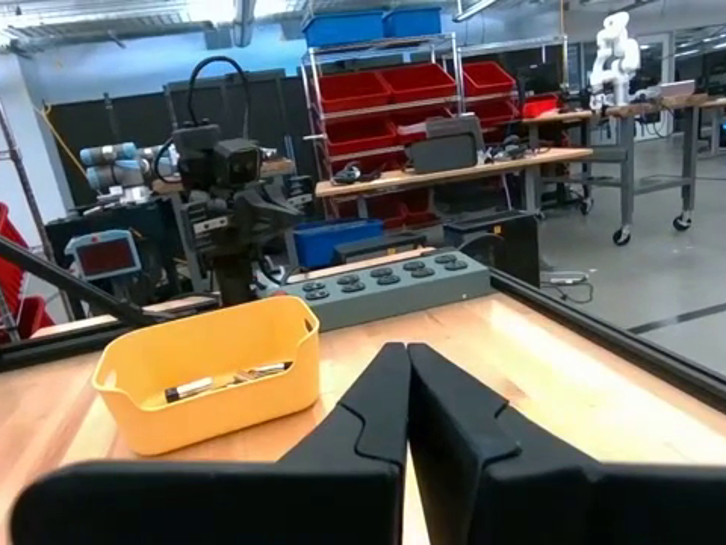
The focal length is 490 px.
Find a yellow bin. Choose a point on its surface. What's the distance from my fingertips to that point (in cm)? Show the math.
Where the fingertips would meet: at (407, 358), depth ≈ 10.9 cm
Yellow bin: at (242, 338), depth ≈ 55.1 cm
Forward = object depth - fingertip depth = 55.1 - 10.9 = 44.2 cm
Right of the fingertips ≈ -14.2 cm
Down from the fingertips ≈ 5.3 cm
Distance = √(forward² + right² + down²) = √(44.2² + (-14.2)² + 5.3²) = 46.7 cm
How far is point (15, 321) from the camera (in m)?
1.48
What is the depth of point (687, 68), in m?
4.75
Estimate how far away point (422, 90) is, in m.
3.47
